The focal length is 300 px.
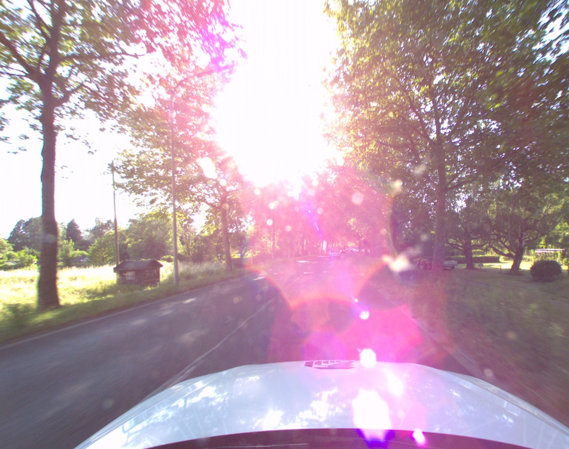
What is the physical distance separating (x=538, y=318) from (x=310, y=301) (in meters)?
5.71

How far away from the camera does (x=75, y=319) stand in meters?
7.32

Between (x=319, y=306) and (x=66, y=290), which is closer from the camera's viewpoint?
(x=319, y=306)

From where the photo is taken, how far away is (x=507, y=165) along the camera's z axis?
392 inches

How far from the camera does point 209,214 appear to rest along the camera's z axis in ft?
85.5

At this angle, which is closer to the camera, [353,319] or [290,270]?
[353,319]

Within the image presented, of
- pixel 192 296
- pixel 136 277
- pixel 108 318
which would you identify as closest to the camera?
pixel 108 318

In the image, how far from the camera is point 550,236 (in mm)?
23635

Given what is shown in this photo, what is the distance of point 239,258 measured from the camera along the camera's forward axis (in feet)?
179

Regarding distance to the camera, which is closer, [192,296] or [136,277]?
[192,296]

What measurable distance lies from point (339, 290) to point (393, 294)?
7.90ft

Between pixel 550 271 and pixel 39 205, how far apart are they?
2590cm

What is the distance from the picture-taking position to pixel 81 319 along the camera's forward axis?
7.43 meters

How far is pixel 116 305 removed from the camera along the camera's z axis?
8.81 m

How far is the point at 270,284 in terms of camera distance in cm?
1388

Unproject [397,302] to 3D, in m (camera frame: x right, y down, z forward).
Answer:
(3.23, 2.18, 8.03)

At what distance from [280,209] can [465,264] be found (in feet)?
87.3

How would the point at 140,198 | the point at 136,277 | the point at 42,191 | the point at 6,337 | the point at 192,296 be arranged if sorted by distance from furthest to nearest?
the point at 136,277, the point at 140,198, the point at 192,296, the point at 42,191, the point at 6,337

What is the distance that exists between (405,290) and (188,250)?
159 ft

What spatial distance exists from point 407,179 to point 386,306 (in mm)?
13488

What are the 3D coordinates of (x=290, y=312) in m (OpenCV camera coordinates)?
(0.19, 2.18, 7.41)

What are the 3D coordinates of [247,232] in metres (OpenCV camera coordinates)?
(-6.29, 1.55, 54.92)

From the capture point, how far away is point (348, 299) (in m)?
9.00
